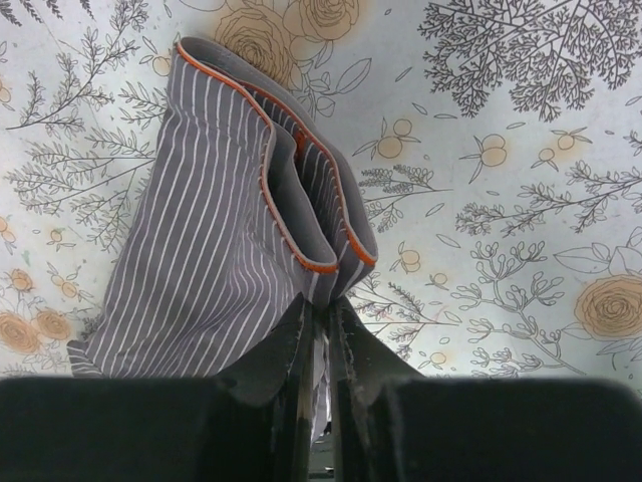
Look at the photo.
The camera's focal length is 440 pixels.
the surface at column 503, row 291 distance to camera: 22.9cm
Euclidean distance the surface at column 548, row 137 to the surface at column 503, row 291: 8.2cm
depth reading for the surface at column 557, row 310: 22.7cm
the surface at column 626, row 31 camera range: 16.8cm
